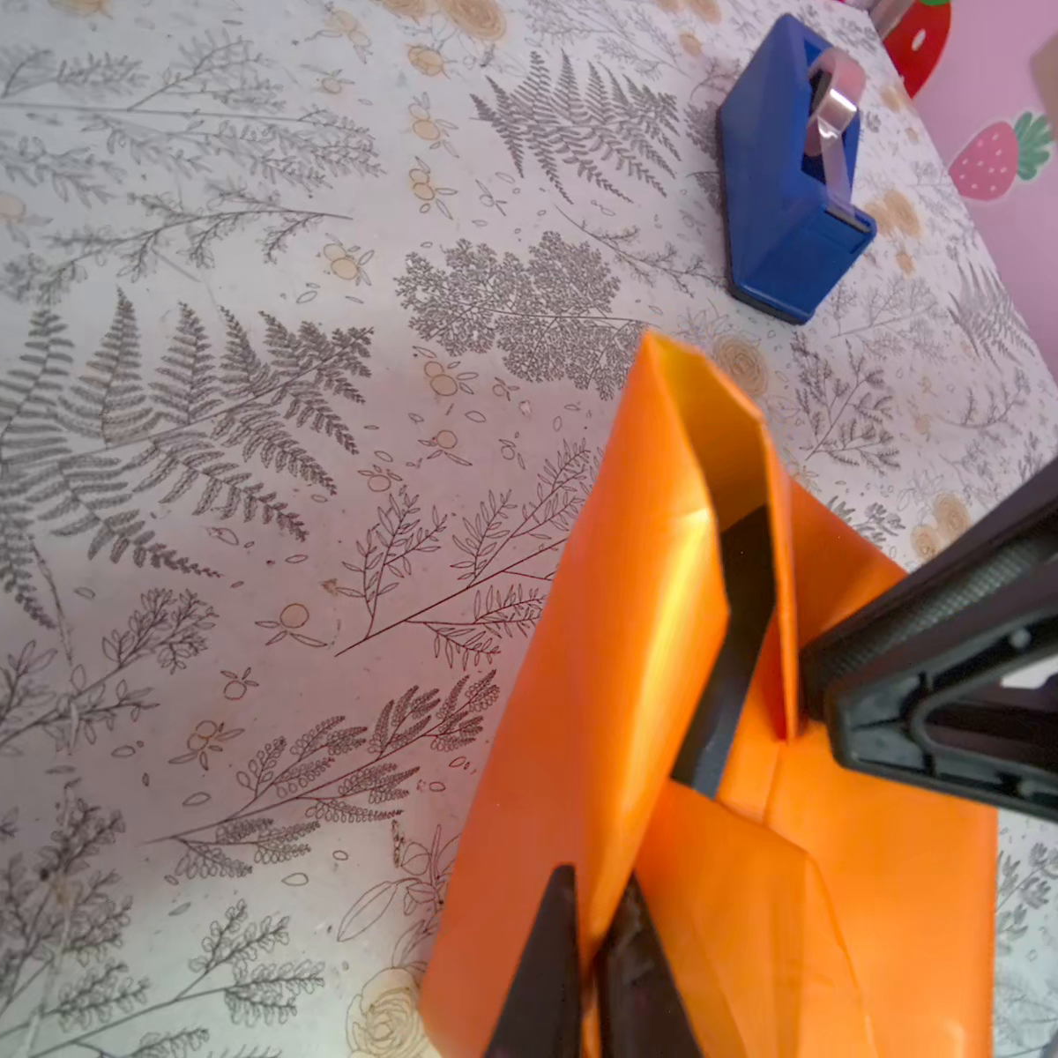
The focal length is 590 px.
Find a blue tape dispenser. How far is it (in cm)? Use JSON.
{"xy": [800, 233], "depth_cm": 31.6}
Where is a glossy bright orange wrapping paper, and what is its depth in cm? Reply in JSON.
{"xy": [876, 931], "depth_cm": 10.9}
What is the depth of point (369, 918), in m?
0.181
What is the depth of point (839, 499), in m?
0.338
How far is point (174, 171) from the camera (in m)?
0.222
